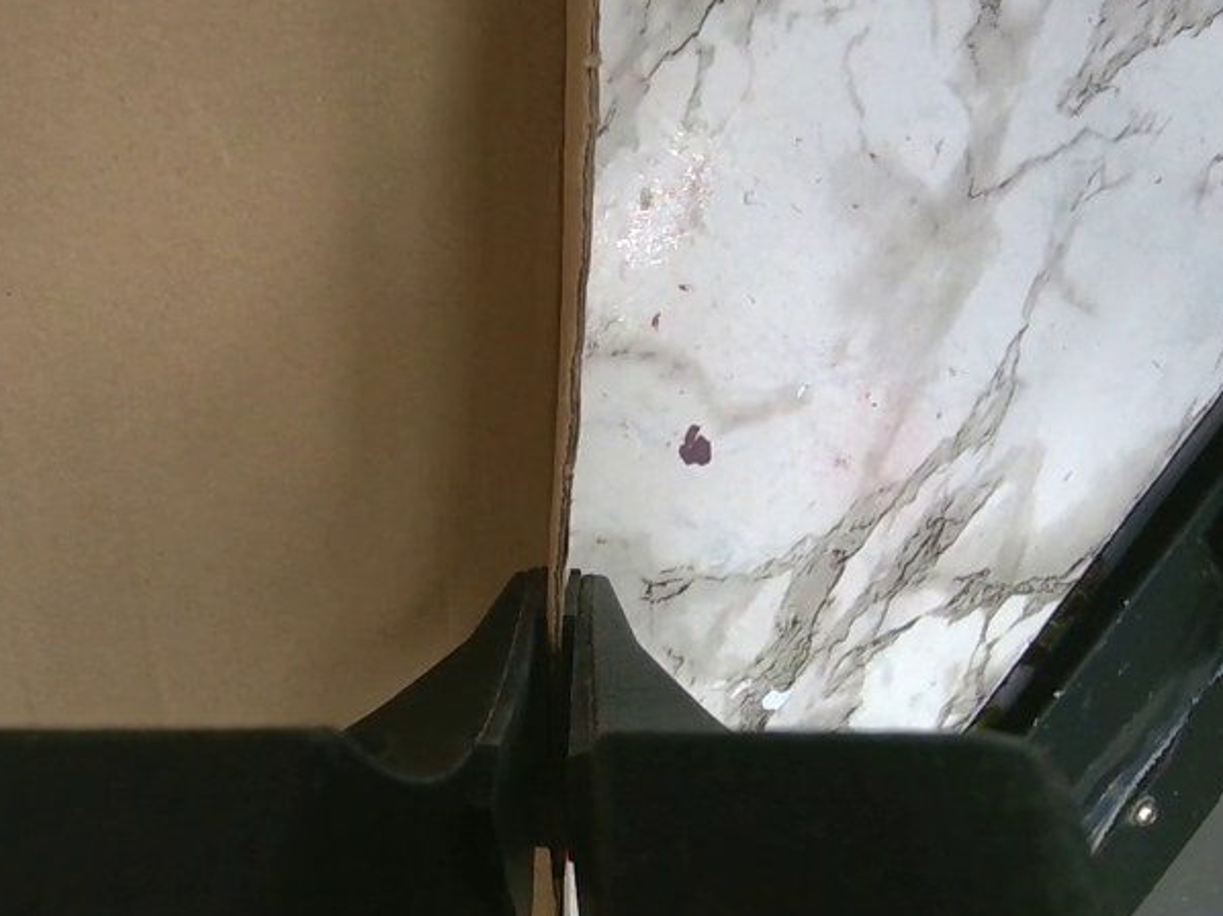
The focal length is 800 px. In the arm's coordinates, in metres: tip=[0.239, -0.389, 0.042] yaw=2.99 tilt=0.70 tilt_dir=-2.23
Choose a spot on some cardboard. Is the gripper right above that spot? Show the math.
Cardboard: pixel (254, 281)
Where the gripper would land: (528, 554)
Error right in the picture ≈ -0.048 m
Error up in the picture ≈ 0.055 m
Picture right, in the arm's axes = (cos(yaw), sin(yaw)) = (cos(2.99), sin(2.99)) = (-0.989, 0.151)
Picture up, in the arm's axes = (-sin(yaw), cos(yaw)) = (-0.151, -0.989)
Move = error right × picture right + error up × picture up = -0.048 × (-0.989, 0.151) + 0.055 × (-0.151, -0.989) = (0.039, -0.062) m
Target = tip + move = (0.239, -0.389) + (0.039, -0.062) = (0.278, -0.451) m
Length of the move = √(0.039² + (-0.062)²) = 0.073 m
Lined up (within 0.02 m)? 0.073 ≥ 0.02, so no
